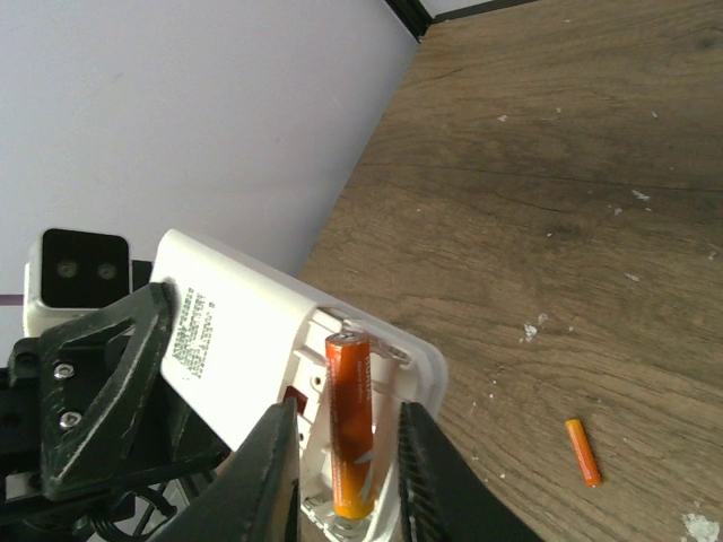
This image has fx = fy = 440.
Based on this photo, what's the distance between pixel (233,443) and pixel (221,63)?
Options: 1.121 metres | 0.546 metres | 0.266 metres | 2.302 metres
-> 0.546 metres
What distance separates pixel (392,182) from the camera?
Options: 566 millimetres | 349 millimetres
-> 566 millimetres
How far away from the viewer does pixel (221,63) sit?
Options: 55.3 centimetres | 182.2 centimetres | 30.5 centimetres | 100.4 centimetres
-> 55.3 centimetres
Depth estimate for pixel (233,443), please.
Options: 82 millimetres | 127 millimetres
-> 127 millimetres
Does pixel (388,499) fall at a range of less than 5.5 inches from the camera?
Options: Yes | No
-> Yes
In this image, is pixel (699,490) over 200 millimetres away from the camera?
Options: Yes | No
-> Yes
